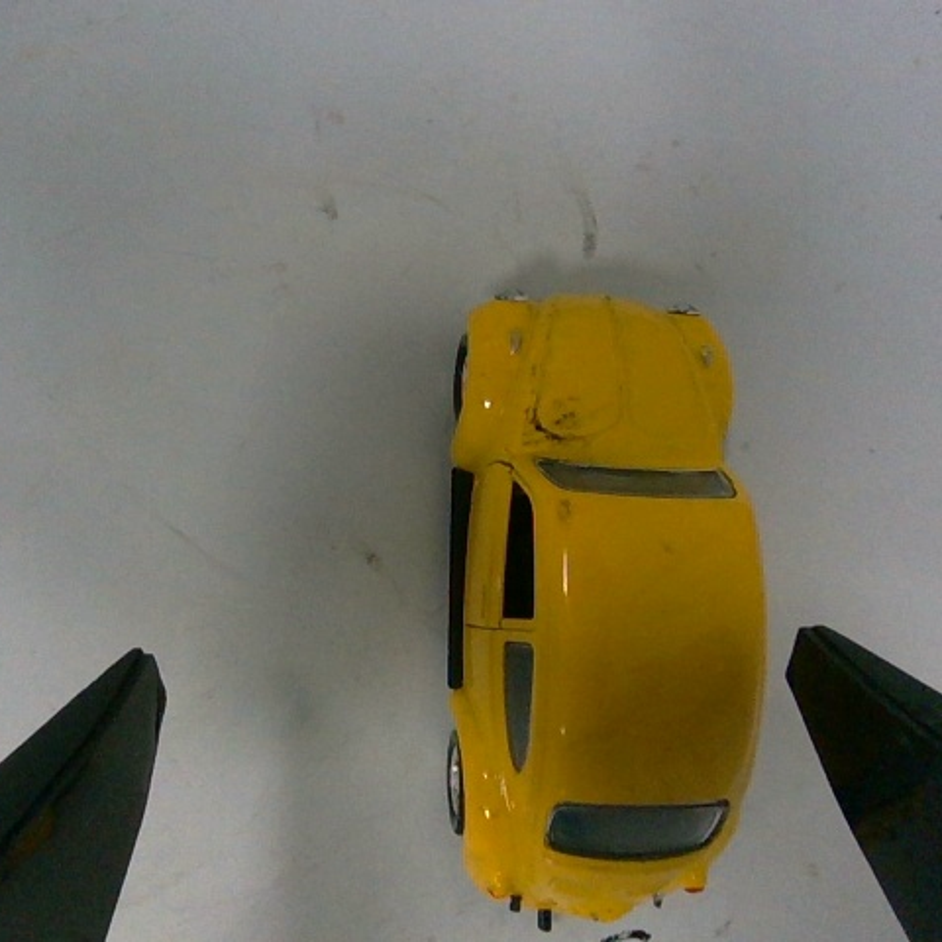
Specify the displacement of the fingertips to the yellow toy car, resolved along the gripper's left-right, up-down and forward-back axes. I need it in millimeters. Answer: right by 20 mm; up by 8 mm; back by 1 mm
